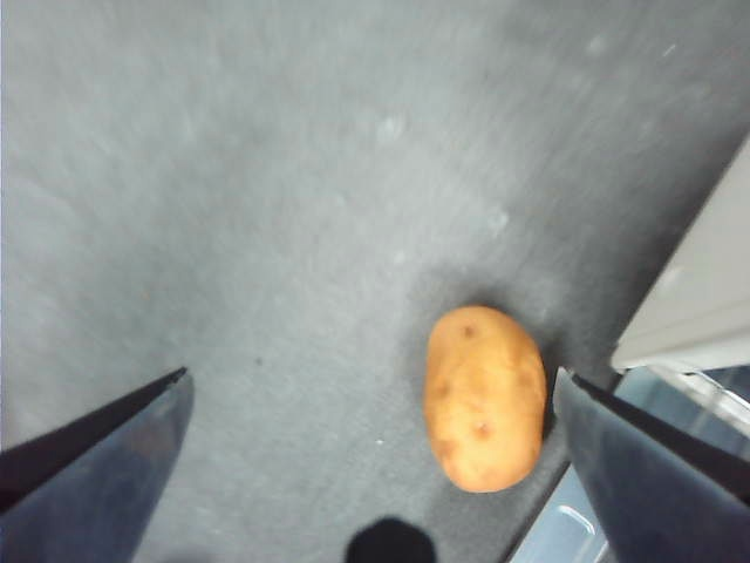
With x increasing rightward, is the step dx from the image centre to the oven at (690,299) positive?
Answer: Yes.
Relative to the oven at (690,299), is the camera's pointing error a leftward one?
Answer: Yes.
